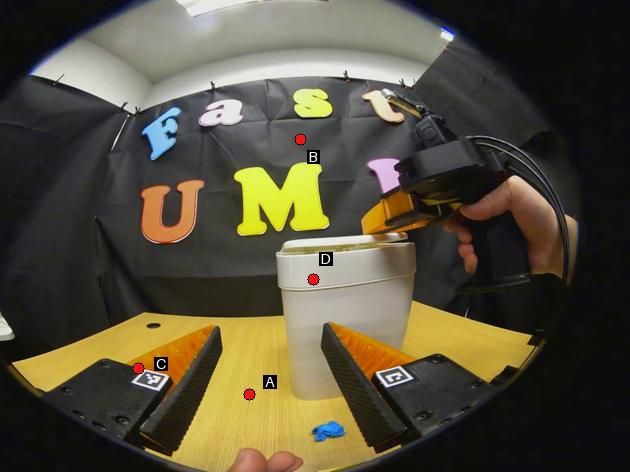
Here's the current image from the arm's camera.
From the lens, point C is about 51 mm away.
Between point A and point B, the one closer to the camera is point A.
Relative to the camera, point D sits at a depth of 238 mm.
